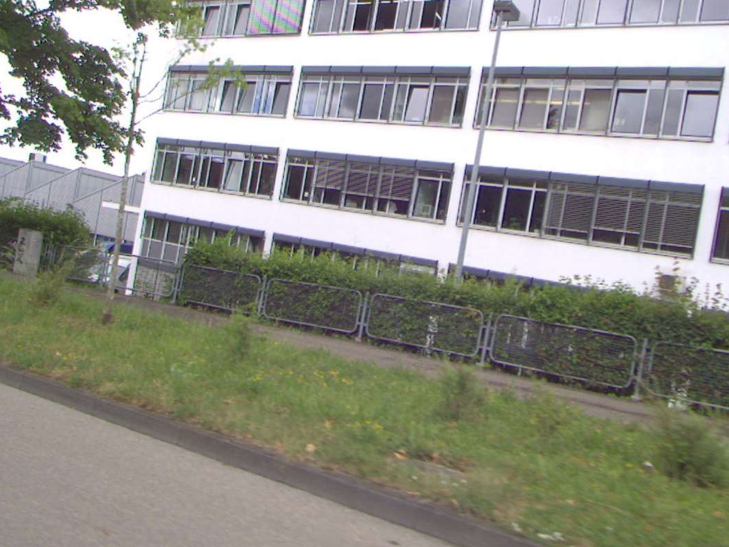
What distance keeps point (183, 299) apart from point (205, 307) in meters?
0.53

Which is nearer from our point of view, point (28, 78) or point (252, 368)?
point (252, 368)

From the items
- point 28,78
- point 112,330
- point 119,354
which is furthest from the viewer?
point 28,78

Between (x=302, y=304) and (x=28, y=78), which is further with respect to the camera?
(x=28, y=78)

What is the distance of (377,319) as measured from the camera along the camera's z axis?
496 inches

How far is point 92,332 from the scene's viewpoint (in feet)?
27.6

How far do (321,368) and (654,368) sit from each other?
531 centimetres

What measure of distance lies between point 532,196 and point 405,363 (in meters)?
15.4

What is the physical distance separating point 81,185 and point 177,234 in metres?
40.7

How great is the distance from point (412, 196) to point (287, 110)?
782cm

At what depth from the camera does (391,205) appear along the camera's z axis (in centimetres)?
2825

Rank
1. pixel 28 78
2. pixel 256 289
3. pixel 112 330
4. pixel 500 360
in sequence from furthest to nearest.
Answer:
1. pixel 28 78
2. pixel 256 289
3. pixel 500 360
4. pixel 112 330

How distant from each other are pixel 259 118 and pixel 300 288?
2016 cm

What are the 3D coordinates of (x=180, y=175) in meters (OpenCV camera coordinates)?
(-9.95, -5.13, 37.31)

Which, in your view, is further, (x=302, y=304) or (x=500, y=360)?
(x=302, y=304)

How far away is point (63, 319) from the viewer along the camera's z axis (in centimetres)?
898

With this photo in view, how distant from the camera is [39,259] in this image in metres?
18.2

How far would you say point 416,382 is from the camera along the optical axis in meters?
7.94

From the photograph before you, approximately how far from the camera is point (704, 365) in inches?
381

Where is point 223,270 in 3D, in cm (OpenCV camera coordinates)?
(-302, -6, 1479)

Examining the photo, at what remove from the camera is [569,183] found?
78.0ft

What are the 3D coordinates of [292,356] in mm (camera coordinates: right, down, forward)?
(-867, 970, 8329)

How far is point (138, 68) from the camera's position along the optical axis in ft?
29.0
